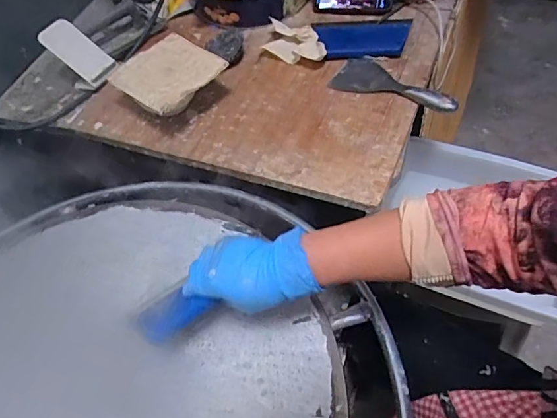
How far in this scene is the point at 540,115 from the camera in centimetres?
138.8

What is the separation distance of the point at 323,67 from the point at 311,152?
21.3cm

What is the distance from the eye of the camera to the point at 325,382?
490 mm

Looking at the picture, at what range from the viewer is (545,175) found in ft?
2.538

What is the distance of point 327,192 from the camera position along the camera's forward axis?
0.671 meters

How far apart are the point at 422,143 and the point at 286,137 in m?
0.293

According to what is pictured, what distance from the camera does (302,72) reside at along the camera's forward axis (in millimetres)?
842

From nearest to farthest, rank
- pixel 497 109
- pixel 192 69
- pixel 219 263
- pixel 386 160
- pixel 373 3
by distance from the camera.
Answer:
pixel 219 263 < pixel 386 160 < pixel 192 69 < pixel 373 3 < pixel 497 109

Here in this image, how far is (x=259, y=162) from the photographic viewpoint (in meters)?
0.717

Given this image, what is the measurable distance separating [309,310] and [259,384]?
0.332 feet

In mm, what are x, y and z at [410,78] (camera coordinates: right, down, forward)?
(230, -226, 776)

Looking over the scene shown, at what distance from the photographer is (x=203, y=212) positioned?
65.9 centimetres

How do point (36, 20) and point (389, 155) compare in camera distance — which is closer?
point (389, 155)

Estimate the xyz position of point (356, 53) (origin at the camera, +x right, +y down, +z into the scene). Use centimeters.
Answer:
(14.5, -28.8, 83.4)

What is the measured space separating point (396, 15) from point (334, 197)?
1.543 ft

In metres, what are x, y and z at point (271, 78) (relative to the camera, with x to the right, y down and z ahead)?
(-0.011, -0.239, 0.841)

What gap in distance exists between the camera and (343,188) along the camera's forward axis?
66.5cm

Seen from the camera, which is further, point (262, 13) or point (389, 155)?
point (262, 13)

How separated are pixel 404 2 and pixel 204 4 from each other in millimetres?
400

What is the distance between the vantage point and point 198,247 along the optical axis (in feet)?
2.031

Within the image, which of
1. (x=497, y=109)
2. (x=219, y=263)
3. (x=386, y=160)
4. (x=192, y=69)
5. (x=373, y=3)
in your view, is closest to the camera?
(x=219, y=263)

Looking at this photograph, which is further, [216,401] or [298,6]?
[298,6]

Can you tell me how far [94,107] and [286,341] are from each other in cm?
60.3
